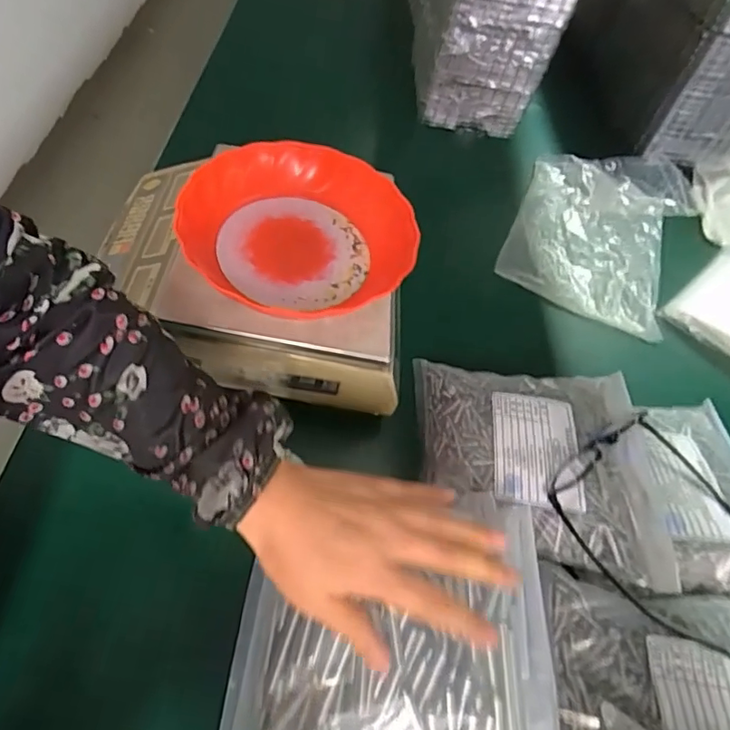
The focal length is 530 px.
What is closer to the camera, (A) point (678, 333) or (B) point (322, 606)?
(B) point (322, 606)

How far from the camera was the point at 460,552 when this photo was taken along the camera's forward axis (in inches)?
13.62

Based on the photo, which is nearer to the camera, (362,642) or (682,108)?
(362,642)

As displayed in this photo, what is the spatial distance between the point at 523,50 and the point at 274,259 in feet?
1.880

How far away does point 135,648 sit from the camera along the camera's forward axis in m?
0.429

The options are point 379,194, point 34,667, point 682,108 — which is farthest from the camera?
point 682,108

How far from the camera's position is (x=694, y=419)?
2.012ft

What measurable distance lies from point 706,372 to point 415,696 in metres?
0.554

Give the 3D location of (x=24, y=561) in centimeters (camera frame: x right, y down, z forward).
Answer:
(-25.9, 14.6, 39.8)

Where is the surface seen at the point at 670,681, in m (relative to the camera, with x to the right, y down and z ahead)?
(0.207, 0.213, 0.452)

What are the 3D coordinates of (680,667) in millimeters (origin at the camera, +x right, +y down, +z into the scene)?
(216, 204, 455)

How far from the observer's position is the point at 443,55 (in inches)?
30.51

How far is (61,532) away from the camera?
16.43 inches

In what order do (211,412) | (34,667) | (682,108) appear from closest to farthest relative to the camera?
(211,412) < (34,667) < (682,108)

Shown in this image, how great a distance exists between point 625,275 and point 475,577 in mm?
536

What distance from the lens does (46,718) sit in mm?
379

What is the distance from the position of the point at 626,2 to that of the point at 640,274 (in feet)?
2.127

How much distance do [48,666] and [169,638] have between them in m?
0.088

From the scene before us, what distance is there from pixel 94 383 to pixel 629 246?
2.399ft

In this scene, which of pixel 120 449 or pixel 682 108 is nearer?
pixel 120 449

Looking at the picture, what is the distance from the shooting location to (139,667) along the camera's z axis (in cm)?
42.5

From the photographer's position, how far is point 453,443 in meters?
0.531

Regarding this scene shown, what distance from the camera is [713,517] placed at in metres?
0.523
